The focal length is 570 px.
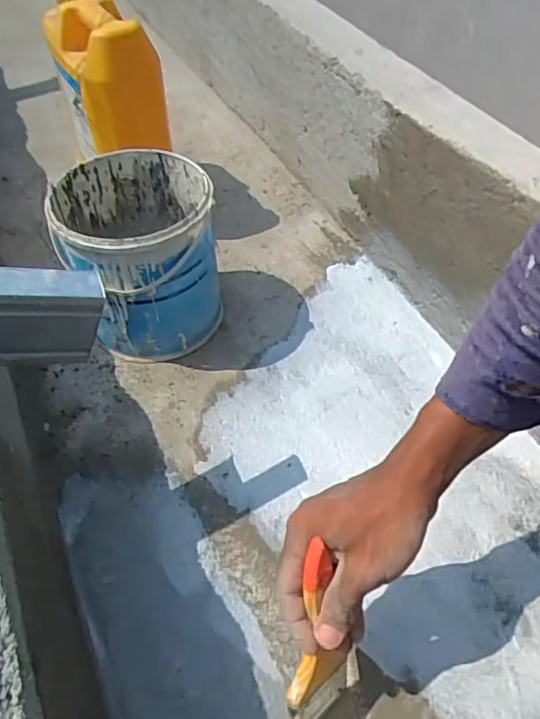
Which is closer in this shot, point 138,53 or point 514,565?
point 514,565

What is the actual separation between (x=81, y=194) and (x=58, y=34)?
0.233 m

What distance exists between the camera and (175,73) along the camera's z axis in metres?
1.163

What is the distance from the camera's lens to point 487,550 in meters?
0.559

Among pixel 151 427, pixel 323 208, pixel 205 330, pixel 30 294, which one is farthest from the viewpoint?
pixel 323 208

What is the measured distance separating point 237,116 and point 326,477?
0.747 metres

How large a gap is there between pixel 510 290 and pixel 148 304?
403mm

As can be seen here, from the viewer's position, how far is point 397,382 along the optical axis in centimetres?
69.0

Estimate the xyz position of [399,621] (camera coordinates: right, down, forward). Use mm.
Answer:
(118, 239, 519)

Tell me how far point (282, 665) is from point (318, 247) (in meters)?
0.561

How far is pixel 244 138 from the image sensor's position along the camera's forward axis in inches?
40.69

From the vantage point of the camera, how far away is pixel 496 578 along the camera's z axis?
541 mm

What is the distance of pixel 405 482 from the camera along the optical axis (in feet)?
1.217

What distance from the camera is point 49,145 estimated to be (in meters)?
1.004

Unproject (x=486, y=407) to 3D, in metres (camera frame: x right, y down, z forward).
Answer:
(0.136, 0.030, 0.357)

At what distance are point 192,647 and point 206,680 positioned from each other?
1.16 inches

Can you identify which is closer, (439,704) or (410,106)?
(439,704)

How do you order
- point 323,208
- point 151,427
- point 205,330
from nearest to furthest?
point 151,427 < point 205,330 < point 323,208

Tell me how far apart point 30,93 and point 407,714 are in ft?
3.886

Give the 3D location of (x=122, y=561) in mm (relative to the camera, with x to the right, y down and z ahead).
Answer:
(-143, 195, 551)

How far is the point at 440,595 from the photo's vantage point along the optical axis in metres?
0.533

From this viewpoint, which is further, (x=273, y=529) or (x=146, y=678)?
(x=273, y=529)

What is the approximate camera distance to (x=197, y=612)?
0.520 m
